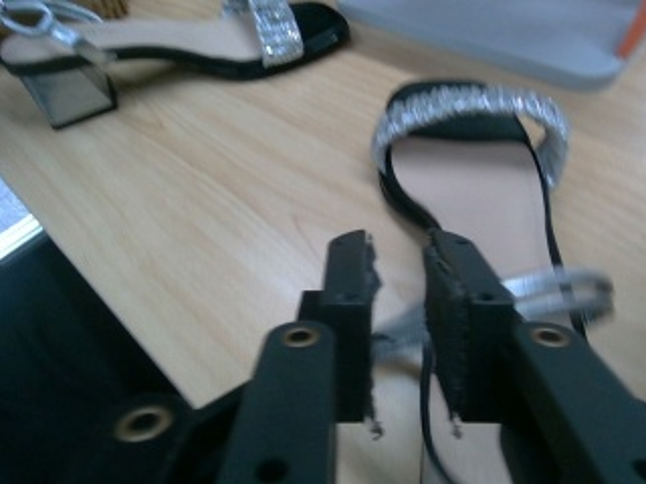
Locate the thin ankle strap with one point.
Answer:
(548, 289)

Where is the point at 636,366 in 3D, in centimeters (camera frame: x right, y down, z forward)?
(12.9, 5.1, 16.9)

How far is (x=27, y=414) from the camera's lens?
29.0cm

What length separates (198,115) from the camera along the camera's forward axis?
323 mm

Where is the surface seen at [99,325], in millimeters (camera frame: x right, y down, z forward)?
(-150, 57, 309)

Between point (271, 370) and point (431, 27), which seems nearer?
point (271, 370)

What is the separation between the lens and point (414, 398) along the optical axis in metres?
0.179

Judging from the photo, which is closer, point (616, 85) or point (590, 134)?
point (590, 134)

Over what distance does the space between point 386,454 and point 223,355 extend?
0.085 m

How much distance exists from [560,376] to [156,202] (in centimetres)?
25.9

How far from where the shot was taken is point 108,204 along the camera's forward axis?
0.281 m

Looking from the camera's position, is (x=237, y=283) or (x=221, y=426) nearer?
(x=221, y=426)

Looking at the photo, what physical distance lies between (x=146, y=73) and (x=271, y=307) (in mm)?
258

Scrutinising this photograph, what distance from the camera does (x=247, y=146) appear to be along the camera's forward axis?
29.4cm

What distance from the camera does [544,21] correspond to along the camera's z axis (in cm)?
31.6

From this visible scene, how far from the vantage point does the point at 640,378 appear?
0.167m

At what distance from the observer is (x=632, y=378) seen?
167 millimetres

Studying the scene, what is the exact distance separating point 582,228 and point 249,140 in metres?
0.209
